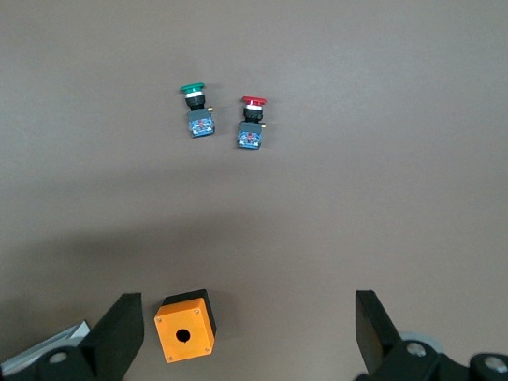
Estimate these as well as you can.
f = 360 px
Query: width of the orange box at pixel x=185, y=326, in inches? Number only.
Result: 3.3
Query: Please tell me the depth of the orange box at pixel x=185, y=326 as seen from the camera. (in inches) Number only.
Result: 21.5
